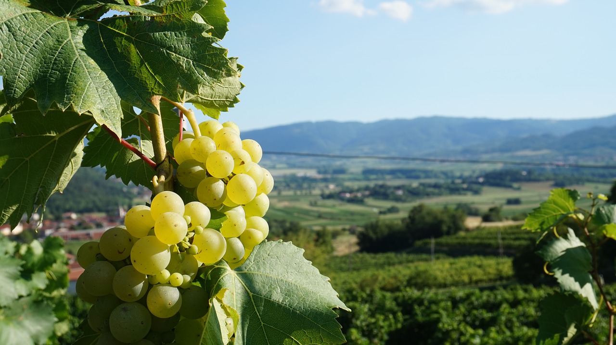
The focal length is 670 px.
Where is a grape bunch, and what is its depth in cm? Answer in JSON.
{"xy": [176, 244], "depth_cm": 28.3}
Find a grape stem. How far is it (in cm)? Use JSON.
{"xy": [131, 147], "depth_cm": 30.8}
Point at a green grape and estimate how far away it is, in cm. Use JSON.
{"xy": [130, 322], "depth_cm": 26.8}
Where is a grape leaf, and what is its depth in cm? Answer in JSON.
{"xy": [278, 298], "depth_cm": 28.2}
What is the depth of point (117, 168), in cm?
35.4
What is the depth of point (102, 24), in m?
0.270
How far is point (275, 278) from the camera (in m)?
0.287
